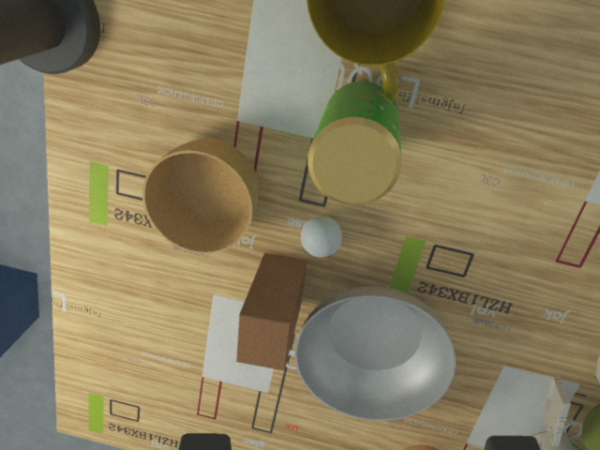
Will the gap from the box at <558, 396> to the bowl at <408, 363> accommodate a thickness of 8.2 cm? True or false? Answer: true
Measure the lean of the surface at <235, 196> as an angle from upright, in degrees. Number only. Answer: 90
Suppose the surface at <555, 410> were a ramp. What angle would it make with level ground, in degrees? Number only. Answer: 90
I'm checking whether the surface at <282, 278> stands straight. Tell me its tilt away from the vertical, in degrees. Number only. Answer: 0
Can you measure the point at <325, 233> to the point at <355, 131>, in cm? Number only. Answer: 15.5
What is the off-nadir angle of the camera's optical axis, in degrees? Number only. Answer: 28
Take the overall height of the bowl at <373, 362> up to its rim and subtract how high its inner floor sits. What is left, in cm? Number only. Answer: 4.5
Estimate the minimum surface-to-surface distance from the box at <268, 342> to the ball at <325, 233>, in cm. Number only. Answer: 2.2
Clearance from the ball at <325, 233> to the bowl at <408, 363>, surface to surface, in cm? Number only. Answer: 4.0
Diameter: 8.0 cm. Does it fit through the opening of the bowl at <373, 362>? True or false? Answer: true
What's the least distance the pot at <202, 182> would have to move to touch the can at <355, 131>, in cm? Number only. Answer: 7.6
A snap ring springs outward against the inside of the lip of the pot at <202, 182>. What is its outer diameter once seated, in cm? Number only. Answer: 9.8
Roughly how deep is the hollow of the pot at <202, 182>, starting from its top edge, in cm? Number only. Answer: 4.6
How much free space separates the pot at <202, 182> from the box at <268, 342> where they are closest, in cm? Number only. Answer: 3.9
